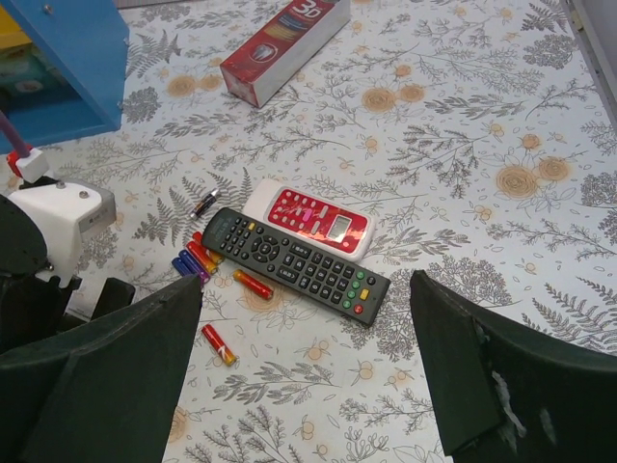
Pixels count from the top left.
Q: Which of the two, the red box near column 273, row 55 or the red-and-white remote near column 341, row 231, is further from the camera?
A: My answer is the red box.
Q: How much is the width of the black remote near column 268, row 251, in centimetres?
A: About 4.5 centimetres across.
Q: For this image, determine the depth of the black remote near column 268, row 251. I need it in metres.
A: Approximately 0.360 metres.
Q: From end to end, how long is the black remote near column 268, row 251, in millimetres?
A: Probably 183 millimetres.
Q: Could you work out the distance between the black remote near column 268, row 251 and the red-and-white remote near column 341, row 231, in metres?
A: Close to 0.073 metres.
